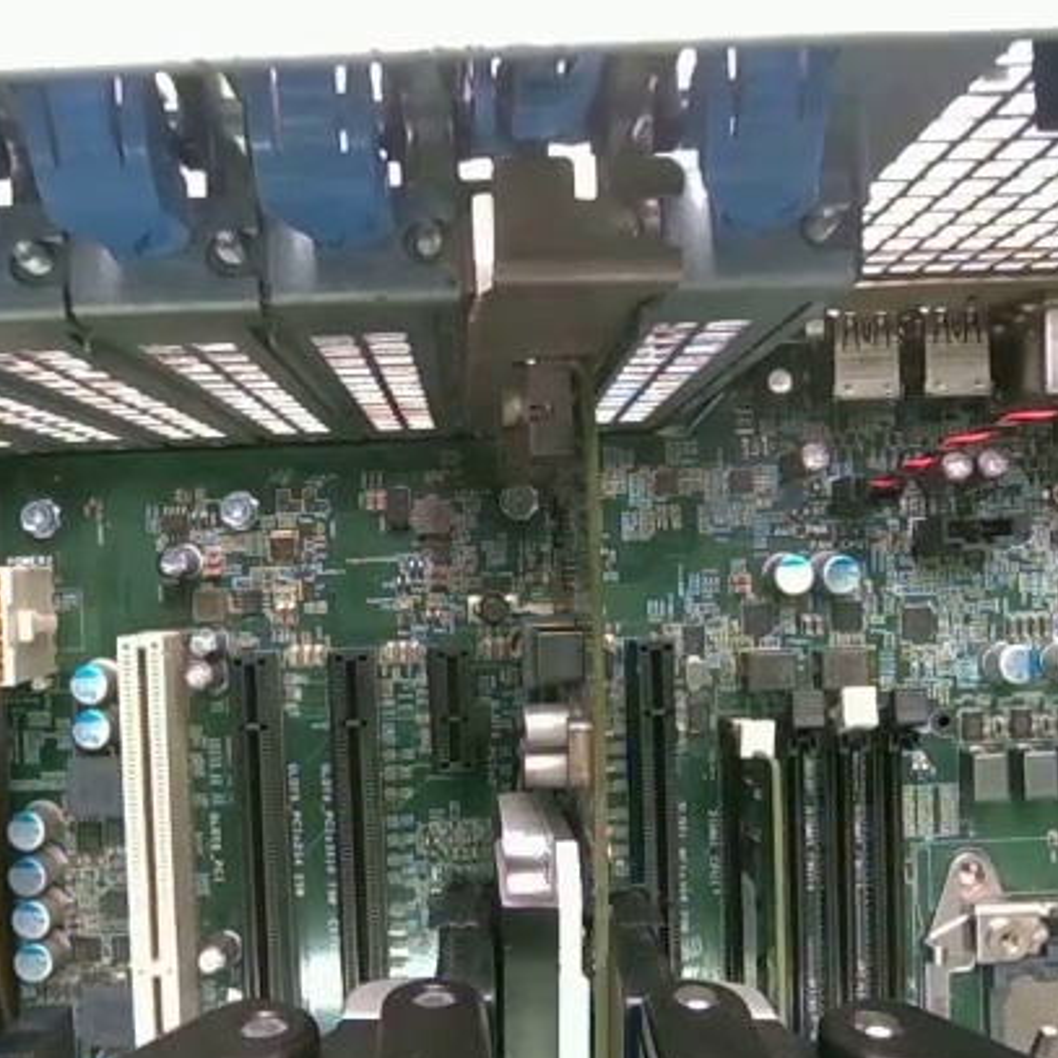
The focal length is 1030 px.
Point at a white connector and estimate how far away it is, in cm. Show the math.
Position in the image: (154, 708)
Endpoints: (126, 839), (191, 836)
Span in pixels = √((191 - 126)² + (839 - 836)²) = 65 px
True span ≈ 1.3 cm
Distance from the camera = focal length · true span / span in pixels = 1030 · 1.3 / 65 = 20.6 cm
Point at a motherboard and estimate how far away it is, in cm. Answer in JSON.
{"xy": [955, 739], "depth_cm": 21.5}
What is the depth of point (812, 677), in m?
0.21
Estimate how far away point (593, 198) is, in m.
0.10
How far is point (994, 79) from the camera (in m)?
0.11
